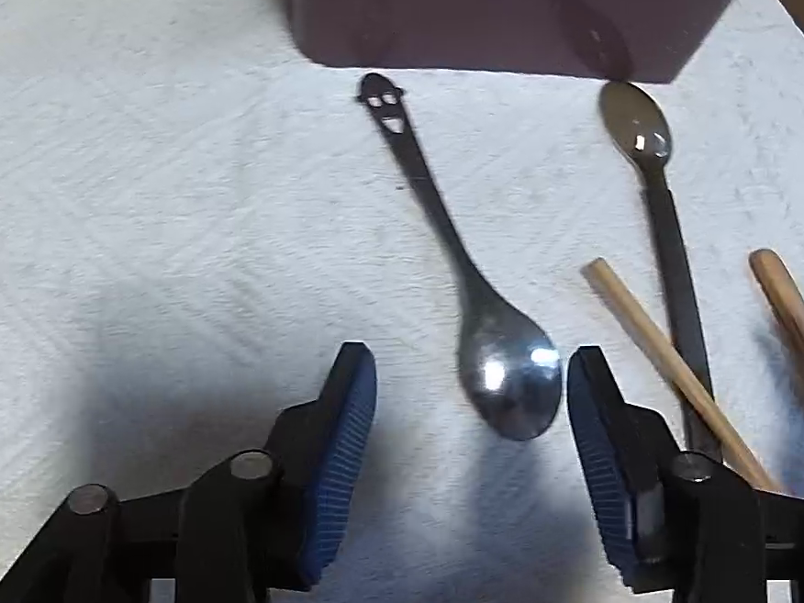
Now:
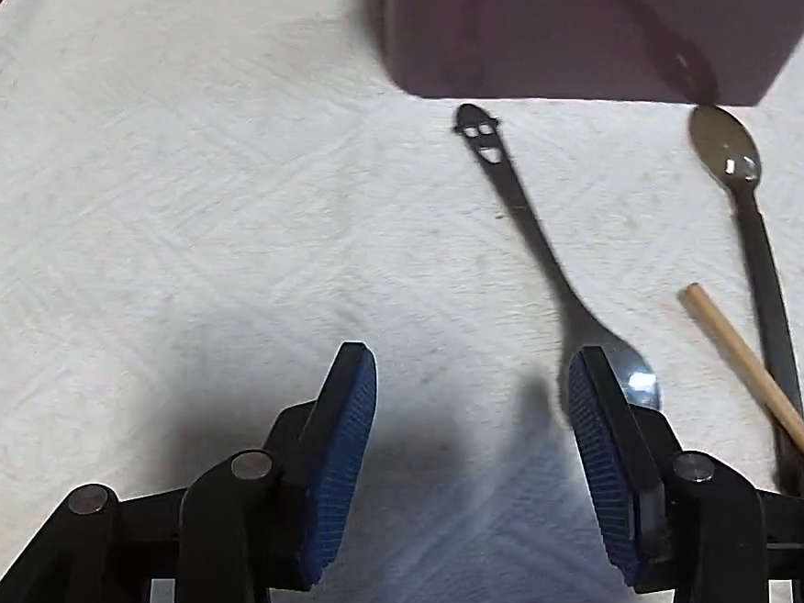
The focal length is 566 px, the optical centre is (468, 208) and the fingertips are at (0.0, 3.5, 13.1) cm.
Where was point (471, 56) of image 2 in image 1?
[379, 25]
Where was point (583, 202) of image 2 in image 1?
[486, 174]
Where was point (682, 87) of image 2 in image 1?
[594, 63]
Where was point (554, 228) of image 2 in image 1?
[456, 200]
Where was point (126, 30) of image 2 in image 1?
out of view
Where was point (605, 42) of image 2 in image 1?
[518, 16]
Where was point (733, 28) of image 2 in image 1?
[651, 6]
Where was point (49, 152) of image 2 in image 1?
out of view
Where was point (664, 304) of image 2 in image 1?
[568, 278]
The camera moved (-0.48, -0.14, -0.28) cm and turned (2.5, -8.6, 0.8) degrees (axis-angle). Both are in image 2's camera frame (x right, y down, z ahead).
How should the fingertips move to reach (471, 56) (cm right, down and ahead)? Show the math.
Match in image 1: (379, 25)
Lens distortion: too large to triangulate
Estimated depth ≈ 19.8 cm
Right of the camera ≈ 0.1 cm
Down from the camera ≈ -5.5 cm
Offset = (right, down, depth) - fingertips = (0.1, -5.5, 19.8) - (0.0, 3.5, 13.1) = (0.1, -9.0, 6.7) cm
Between the fingers? no
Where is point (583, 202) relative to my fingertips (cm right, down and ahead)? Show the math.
Match in image 1: (486, 174)
Lens distortion: too large to triangulate
Estimated depth ≈ 19.3 cm
Right of the camera = (x - centre x) × depth / focal length = (583 - 468) × 19.3 / 566 = 3.9 cm
Down from the camera = (y - centre y) × depth / focal length = (202 - 208) × 19.3 / 566 = -0.2 cm
Offset = (right, down, depth) - fingertips = (3.9, -0.2, 19.3) - (0.0, 3.5, 13.1) = (3.9, -3.7, 6.2) cm
Between the fingers? no
